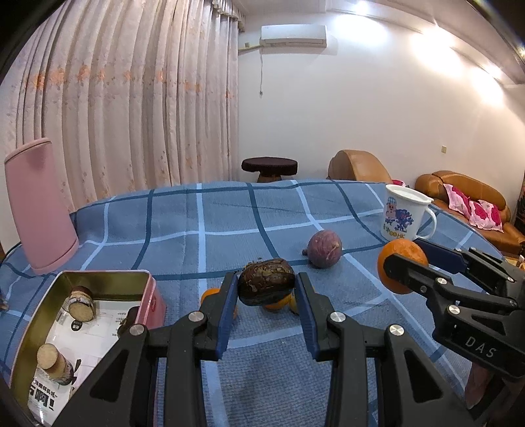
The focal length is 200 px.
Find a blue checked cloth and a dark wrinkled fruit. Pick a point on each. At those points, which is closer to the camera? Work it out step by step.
Blue checked cloth: pixel (190, 235), depth ≈ 32.3 cm
Dark wrinkled fruit: pixel (265, 282), depth ≈ 11.3 cm
Comparison: 11.3 < 32.3
Closer: dark wrinkled fruit
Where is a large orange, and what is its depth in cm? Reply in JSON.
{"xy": [402, 246], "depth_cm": 13.2}
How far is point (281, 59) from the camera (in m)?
1.889
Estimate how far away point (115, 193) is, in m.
0.958
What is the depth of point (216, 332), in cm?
7.1
